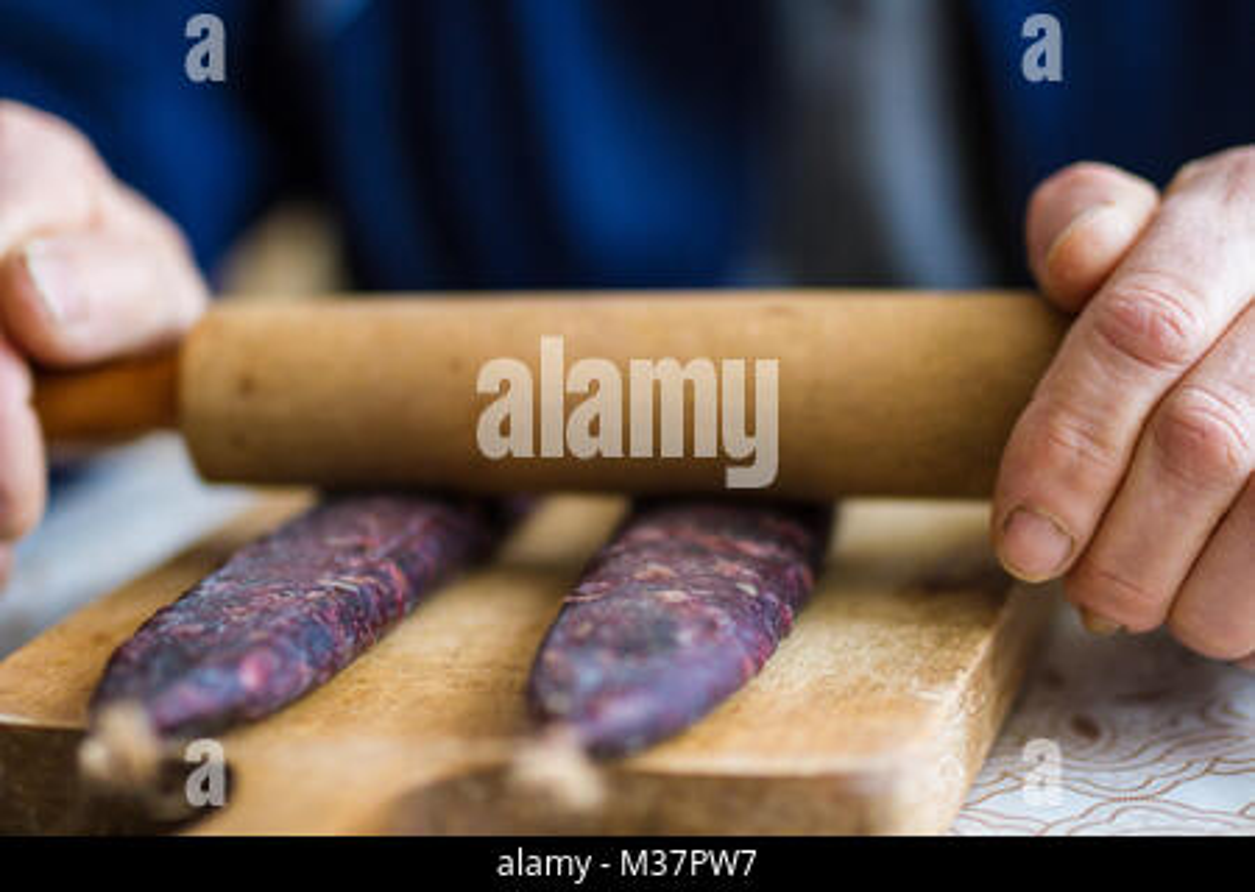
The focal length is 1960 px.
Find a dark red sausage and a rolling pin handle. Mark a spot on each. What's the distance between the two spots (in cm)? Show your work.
Dark red sausage: at (294, 606), depth ≈ 37.9 cm
Rolling pin handle: at (110, 400), depth ≈ 46.9 cm
Difference in the image plane ≈ 7.3 cm
Depth difference = 46.9 - 37.9 = 9.0 cm
Distance = sqrt(difference in the image plane^2 + depth difference^2) = sqrt(7.3^2 + 9.0^2) = 11.6 cm
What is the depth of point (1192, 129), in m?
0.60
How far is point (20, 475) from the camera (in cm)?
44.3
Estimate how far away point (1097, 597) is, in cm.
39.0
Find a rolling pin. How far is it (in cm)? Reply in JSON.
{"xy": [436, 349], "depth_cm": 44.7}
